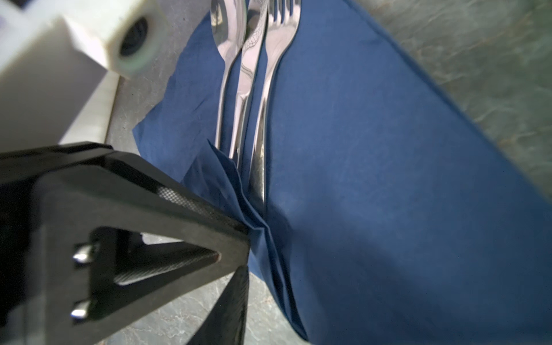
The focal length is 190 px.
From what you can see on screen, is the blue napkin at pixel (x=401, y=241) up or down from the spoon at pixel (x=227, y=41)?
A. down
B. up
A
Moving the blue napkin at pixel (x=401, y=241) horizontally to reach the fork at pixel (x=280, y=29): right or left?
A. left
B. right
A
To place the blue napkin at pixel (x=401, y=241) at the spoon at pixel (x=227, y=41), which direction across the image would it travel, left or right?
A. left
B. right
A
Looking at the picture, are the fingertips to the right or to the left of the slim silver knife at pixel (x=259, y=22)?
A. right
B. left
A
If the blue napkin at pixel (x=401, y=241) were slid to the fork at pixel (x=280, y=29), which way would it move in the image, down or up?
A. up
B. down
A
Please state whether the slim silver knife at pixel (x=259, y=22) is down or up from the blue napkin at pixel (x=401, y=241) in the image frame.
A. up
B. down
A
